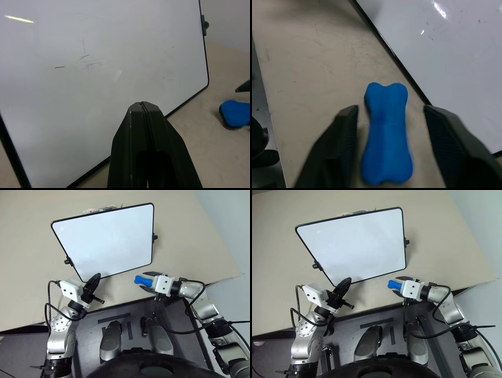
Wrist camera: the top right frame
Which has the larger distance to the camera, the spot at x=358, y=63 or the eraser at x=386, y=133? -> Looks like the spot at x=358, y=63.
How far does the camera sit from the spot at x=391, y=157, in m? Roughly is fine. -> Depth: 0.10 metres.
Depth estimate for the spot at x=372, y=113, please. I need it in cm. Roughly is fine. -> Roughly 12 centimetres.
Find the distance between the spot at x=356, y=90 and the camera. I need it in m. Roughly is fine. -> Maybe 0.15 metres.
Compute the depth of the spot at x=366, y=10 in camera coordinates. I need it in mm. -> The spot at x=366, y=10 sits about 222 millimetres away.
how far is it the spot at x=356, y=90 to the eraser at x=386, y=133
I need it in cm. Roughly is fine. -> Best guess: 6 centimetres.
